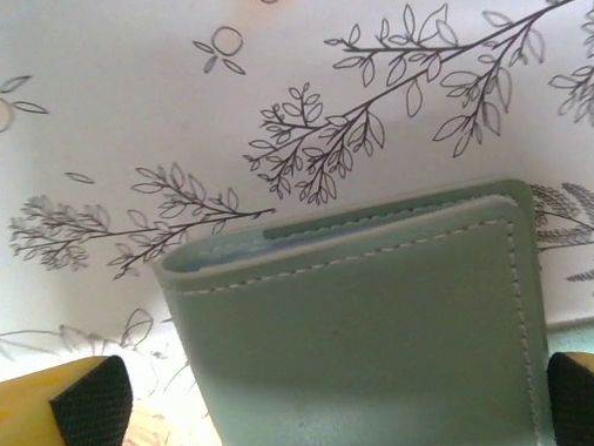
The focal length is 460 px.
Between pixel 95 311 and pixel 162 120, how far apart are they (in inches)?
1.95

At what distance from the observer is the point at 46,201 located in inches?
4.11

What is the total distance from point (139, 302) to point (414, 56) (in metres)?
0.08

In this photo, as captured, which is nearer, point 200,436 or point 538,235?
point 538,235

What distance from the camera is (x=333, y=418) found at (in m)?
0.09

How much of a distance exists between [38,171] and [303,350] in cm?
6.9

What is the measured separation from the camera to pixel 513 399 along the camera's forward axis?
88 mm

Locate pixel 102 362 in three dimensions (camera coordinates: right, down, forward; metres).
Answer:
(-0.036, 0.026, 0.089)

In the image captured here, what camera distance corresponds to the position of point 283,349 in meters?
0.09

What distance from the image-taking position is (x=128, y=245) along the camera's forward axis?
0.11 m

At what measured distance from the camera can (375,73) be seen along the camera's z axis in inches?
3.61

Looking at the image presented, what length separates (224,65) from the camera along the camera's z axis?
0.09 metres

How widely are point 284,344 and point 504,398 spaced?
0.145 feet

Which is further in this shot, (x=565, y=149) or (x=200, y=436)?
(x=200, y=436)

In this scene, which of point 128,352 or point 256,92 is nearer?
point 256,92

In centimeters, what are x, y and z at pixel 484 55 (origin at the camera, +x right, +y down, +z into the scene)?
(3.8, -3.4, 8.9)

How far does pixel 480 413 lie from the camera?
89 millimetres
